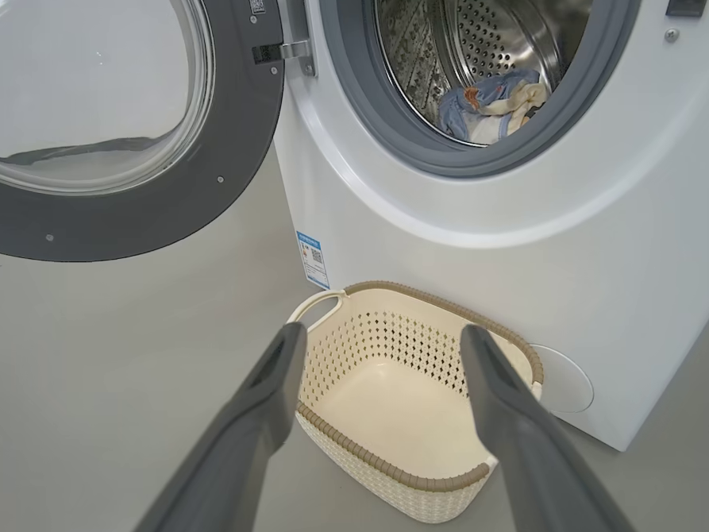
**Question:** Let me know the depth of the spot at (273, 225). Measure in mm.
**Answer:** 991mm

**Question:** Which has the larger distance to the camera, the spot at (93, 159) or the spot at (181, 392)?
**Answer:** the spot at (181, 392)

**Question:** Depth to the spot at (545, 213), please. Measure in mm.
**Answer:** 366mm

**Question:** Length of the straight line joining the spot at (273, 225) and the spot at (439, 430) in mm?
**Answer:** 664mm

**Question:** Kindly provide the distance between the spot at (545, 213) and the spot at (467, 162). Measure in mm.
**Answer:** 94mm

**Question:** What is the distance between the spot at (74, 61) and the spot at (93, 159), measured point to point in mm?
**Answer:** 93mm

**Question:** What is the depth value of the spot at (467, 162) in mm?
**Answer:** 403mm

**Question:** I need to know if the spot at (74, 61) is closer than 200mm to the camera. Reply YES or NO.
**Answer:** NO

